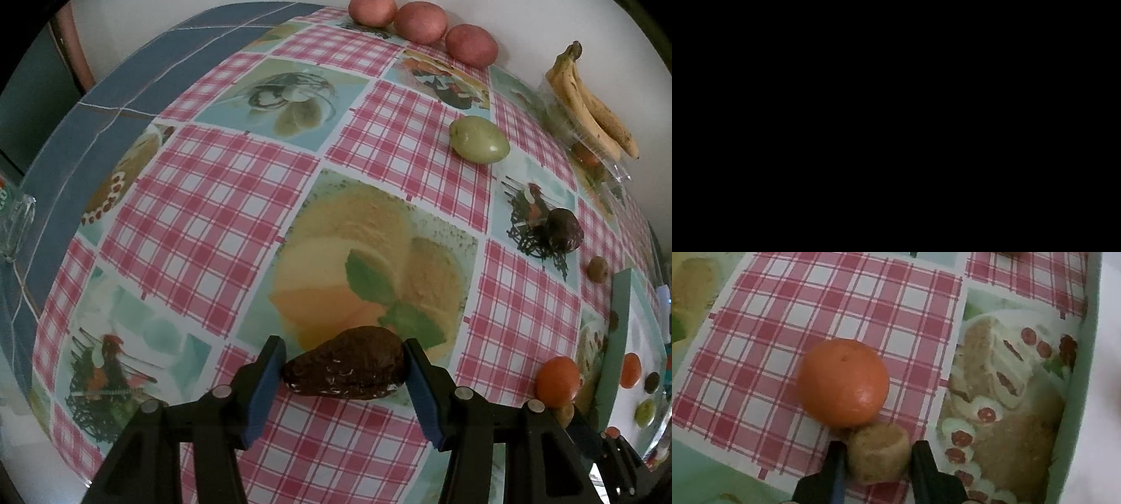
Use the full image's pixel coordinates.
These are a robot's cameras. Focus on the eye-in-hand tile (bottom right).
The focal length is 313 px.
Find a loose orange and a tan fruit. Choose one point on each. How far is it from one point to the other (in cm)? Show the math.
Loose orange: pixel (843, 380), depth: about 11.3 cm
Tan fruit: pixel (878, 451), depth: about 10.9 cm
Difference across the image: about 2.9 cm
Depth difference = 11.3 - 10.9 = 0.4 cm
Total distance = sqrt(difference across the image^2 + depth difference^2) = sqrt(2.9^2 + 0.4^2) = 2.9 cm
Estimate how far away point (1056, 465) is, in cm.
10.8
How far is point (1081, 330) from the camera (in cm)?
15.1
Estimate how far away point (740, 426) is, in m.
0.134
